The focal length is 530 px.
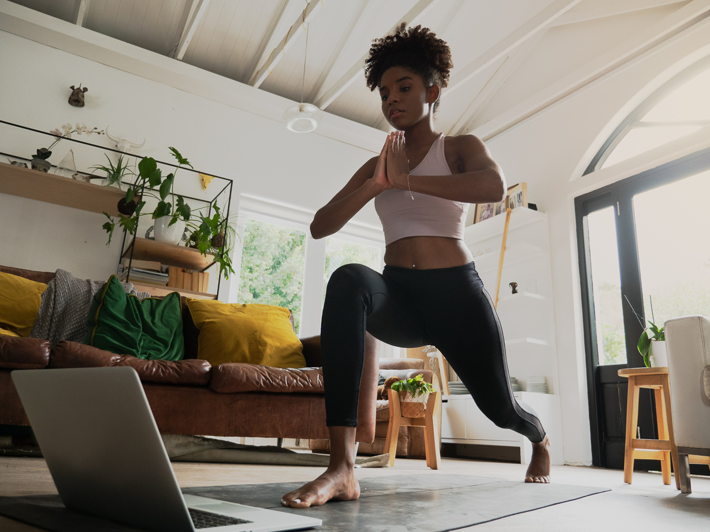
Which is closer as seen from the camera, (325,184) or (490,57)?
(490,57)

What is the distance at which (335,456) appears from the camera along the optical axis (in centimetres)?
113

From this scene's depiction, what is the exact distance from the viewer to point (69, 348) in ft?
6.96

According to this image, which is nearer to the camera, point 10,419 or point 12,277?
point 10,419

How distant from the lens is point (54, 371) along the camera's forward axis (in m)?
0.70

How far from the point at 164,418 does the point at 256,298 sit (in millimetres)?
2660

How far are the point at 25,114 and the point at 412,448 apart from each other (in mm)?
3660

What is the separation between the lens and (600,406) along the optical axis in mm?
3807

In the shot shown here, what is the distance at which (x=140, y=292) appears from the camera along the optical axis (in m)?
3.37

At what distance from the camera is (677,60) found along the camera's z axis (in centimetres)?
372

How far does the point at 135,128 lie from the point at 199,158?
1.81 feet

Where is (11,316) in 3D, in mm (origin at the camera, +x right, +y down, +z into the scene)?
(-1664, 245, 2538)

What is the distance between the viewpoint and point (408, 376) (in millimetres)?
3259

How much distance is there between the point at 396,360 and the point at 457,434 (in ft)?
3.00

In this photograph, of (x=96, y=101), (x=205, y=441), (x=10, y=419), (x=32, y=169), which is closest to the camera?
(x=10, y=419)

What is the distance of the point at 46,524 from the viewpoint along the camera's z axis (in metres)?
0.70

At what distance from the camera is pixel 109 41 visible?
4105 mm

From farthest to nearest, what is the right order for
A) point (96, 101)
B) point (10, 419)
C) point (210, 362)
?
point (96, 101) > point (210, 362) > point (10, 419)

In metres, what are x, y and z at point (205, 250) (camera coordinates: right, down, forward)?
(-1.08, -0.11, 3.83)

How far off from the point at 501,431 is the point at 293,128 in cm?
259

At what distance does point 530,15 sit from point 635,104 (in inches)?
44.9

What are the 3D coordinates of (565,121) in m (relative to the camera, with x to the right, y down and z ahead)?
(1.76, -1.21, 4.48)

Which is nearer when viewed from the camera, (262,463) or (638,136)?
(262,463)
